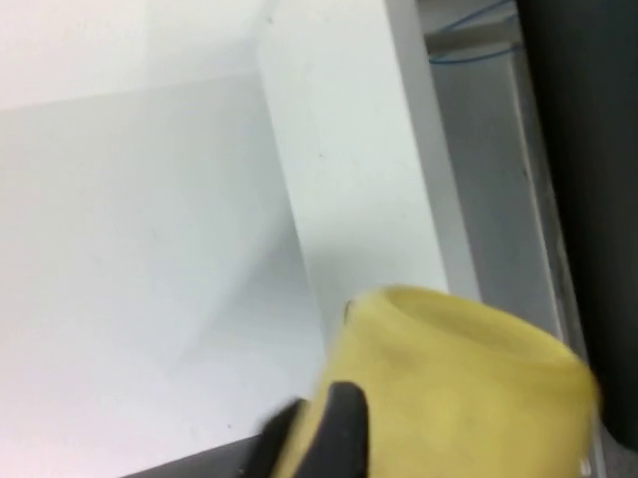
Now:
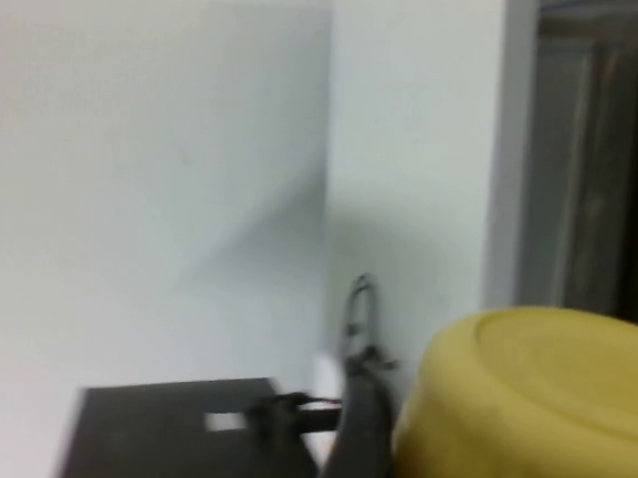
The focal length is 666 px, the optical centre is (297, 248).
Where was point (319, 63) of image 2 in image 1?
[259, 122]
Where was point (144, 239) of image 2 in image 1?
[135, 326]
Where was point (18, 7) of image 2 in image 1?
out of view
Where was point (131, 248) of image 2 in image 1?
[124, 338]
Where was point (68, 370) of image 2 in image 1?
[90, 473]
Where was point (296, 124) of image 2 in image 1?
[253, 182]
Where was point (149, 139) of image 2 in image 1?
[118, 231]
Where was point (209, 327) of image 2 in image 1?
[218, 395]
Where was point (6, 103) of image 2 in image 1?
out of view
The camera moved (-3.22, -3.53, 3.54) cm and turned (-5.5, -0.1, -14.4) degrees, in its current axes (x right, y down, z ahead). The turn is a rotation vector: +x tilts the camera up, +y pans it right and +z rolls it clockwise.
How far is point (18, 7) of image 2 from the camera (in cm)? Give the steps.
Match in image 1: out of view, so can't triangulate
Depth ≈ 112.6 cm
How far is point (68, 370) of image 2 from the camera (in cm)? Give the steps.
Match in image 1: (90, 473)
Lens distortion: small
Without the rotation = (90, 473) rotated by (5.5, 0.1, 14.4) degrees = (56, 348)
Parallax in y = 348 - 370 = -22 px
Pixels from centre = 348 - 248 = 100 px
Depth = (focal length · move down - pixels from centre · move ahead) / parallax = (666 · (-3.53) - 100 · 3.54) / (-22) = (-2350.98 - 354) / (-22) = -2704.98 / (-22) = 123.0 cm
